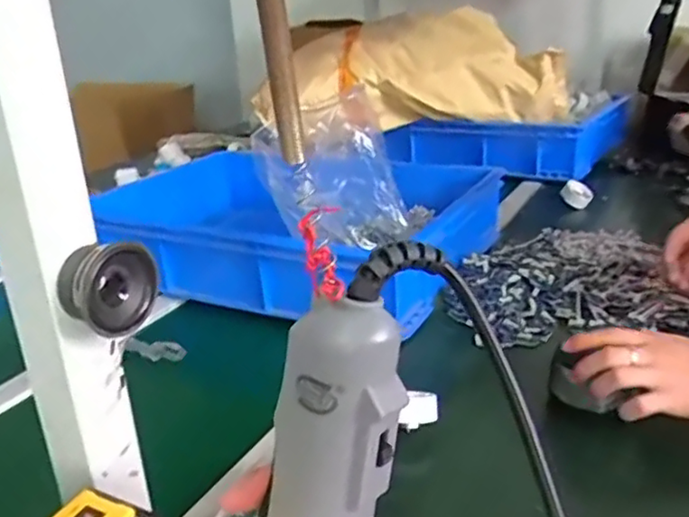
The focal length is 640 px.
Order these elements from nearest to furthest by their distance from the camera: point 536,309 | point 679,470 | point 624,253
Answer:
point 679,470 → point 536,309 → point 624,253

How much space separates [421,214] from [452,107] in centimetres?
45.9

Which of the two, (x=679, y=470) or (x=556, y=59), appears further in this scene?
(x=556, y=59)

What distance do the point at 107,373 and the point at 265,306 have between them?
47.4 cm

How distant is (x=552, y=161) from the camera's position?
1335mm

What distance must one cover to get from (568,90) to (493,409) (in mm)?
960

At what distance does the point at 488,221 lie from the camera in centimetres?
104.6

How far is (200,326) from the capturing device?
97.3 centimetres

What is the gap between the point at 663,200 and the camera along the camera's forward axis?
1.298 metres

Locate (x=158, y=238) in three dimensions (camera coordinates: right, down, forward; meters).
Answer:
(-0.268, -0.029, 0.914)

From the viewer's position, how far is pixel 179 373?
1021 mm

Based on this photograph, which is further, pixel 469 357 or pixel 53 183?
pixel 469 357

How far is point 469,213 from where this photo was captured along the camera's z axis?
1.035 metres

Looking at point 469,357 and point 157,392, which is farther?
point 157,392

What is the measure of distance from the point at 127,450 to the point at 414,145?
111.1cm

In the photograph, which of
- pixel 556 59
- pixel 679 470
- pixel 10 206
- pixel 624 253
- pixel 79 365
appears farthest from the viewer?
pixel 556 59

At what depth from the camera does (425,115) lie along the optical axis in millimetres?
1407

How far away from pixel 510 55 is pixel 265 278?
87.6cm

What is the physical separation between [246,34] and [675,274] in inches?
85.55

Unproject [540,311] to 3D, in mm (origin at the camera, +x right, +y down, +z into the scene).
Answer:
(254, 69, 839)

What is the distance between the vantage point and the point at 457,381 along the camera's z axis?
0.724 metres

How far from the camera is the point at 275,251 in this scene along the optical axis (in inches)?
31.89

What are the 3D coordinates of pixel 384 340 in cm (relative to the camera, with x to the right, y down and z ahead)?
(1.3, 2.7, 20.8)
